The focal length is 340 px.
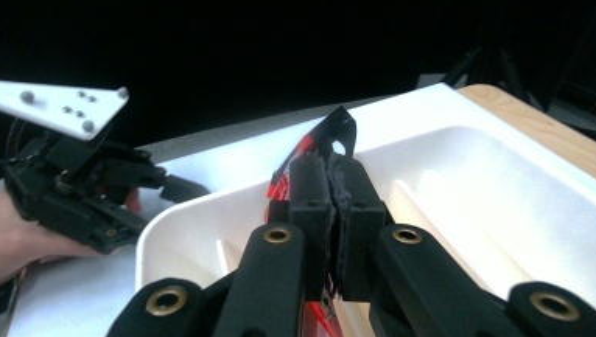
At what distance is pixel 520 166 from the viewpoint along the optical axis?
21.3cm

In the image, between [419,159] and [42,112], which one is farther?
[419,159]

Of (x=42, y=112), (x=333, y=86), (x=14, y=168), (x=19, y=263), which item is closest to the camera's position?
(x=42, y=112)

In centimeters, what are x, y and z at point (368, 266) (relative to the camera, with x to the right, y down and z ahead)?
(1.6, 2.3, 8.0)

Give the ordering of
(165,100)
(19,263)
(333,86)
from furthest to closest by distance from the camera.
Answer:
(333,86) → (165,100) → (19,263)

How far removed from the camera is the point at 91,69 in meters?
1.040

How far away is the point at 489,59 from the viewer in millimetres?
1303

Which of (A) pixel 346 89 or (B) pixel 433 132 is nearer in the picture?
(B) pixel 433 132

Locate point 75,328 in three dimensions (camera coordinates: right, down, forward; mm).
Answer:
(-166, 119, 246)

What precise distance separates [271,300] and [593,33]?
1.602 m

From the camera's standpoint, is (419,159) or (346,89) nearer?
(419,159)

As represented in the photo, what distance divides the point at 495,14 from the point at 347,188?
55.35 inches

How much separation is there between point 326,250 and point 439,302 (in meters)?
0.033

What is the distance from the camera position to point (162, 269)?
19.5cm

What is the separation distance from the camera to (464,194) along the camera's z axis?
259 mm

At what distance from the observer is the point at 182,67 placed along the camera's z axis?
3.701 ft

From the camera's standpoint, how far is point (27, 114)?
0.184 m

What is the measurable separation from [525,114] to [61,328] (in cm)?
52.4

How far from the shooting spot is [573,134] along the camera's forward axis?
38.7 cm

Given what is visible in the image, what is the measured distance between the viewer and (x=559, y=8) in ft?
3.880

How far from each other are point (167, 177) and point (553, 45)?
1492 millimetres

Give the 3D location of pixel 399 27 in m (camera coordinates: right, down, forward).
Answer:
(0.372, -0.523, 1.251)

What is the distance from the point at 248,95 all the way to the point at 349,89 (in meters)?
0.414
